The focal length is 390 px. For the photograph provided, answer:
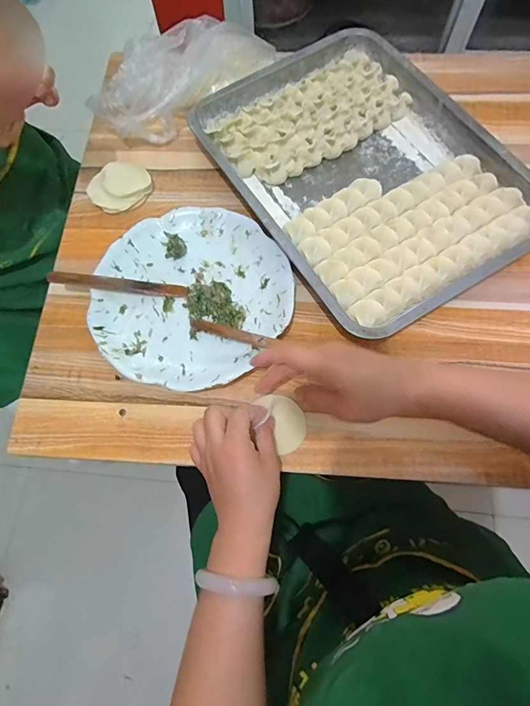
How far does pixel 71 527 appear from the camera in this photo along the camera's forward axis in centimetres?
105.6

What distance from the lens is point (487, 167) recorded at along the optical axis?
486mm

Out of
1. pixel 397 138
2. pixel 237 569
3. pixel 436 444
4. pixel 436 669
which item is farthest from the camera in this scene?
pixel 397 138

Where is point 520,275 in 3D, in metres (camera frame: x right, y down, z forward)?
(0.291, -0.089, 0.455)

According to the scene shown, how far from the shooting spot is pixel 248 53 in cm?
54.2

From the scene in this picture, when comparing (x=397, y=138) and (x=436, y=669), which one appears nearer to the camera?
(x=436, y=669)

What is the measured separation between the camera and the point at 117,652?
1026 millimetres

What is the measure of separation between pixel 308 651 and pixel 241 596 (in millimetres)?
116

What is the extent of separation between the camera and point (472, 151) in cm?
48.9

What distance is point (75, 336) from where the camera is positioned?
439 millimetres

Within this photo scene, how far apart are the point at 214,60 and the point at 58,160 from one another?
11.28 inches

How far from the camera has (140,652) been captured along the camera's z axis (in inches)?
41.25

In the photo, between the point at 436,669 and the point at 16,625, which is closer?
the point at 436,669

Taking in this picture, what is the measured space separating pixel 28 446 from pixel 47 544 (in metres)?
0.813

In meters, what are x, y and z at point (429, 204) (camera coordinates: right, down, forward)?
(0.189, -0.170, 0.456)

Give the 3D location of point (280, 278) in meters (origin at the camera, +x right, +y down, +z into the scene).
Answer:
(0.017, -0.082, 0.432)

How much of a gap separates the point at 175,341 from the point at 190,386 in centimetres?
6.1

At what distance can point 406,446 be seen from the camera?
391 mm

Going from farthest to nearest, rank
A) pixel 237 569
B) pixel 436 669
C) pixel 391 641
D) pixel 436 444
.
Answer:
pixel 436 444 > pixel 237 569 > pixel 391 641 > pixel 436 669

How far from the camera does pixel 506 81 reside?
1.803ft

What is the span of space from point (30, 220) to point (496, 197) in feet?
2.044

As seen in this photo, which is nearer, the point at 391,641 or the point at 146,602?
the point at 391,641

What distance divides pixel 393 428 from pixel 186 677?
0.276 m
